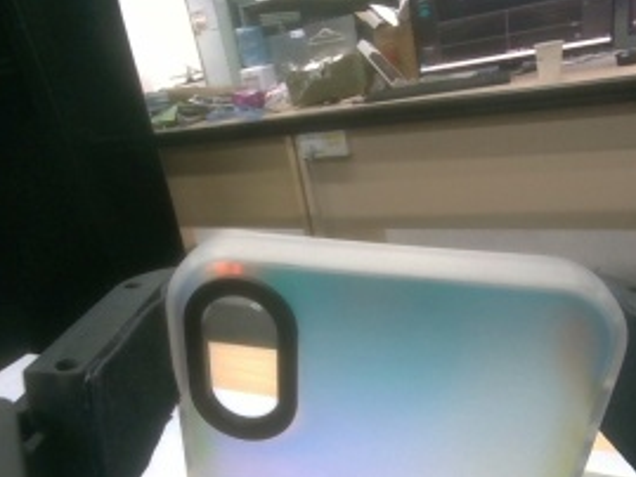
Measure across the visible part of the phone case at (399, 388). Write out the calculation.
Real size ≈ 6.9 cm
Edge pixels: (180, 388), (611, 388)
Size in pixels = 611 - 180 = 431 px
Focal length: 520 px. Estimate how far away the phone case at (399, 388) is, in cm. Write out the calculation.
Distance from the camera = focal length × real size / size in pixels = 520 × 6.9 / 431 = 8.3 cm
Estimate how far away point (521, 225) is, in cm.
156.4
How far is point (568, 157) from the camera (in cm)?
142.2
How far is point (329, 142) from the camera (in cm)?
168.7
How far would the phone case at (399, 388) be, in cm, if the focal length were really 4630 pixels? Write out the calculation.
Distance from the camera = focal length × real size / size in pixels = 4630 × 6.9 / 431 = 74.1 cm
